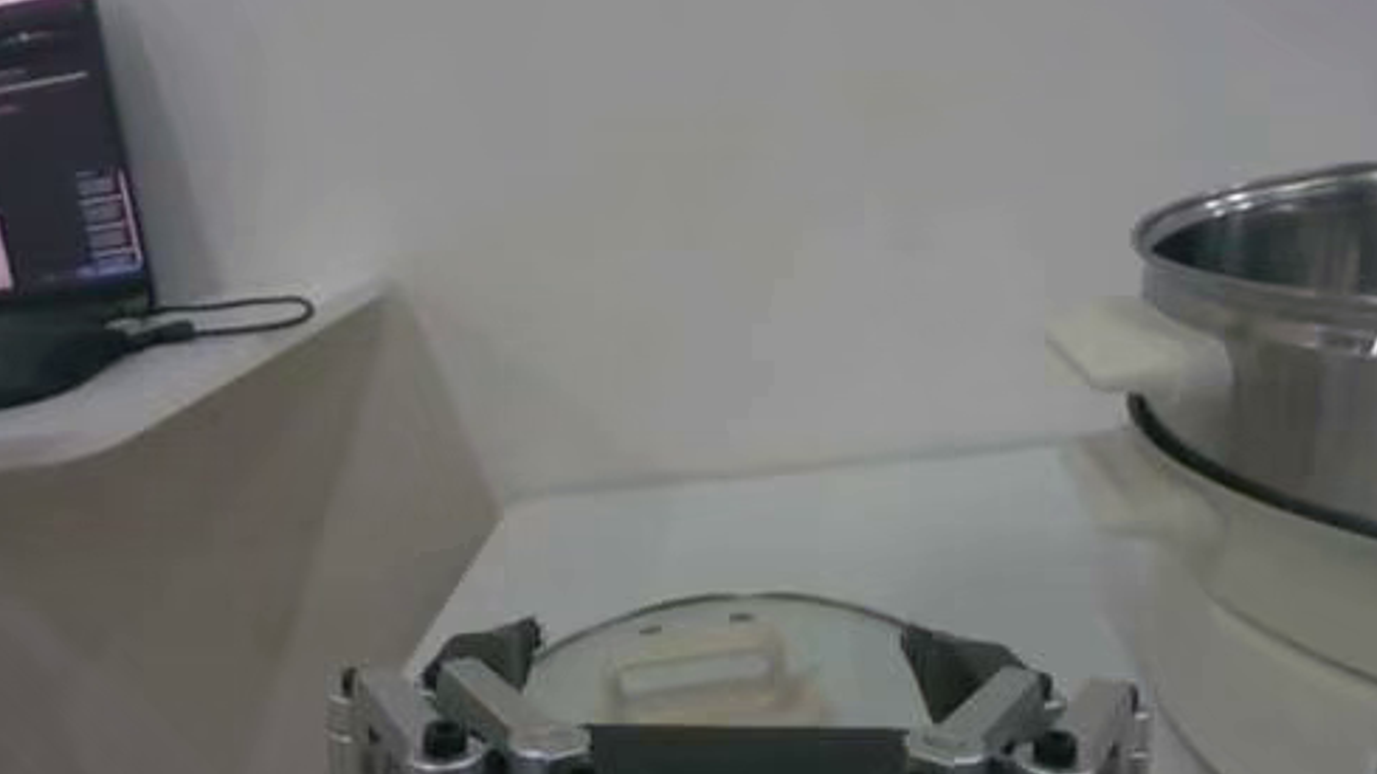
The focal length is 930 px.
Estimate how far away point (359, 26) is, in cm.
67.6
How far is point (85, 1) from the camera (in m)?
0.67
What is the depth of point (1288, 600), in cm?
31.5
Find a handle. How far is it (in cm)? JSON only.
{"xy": [1130, 353], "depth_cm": 32.9}
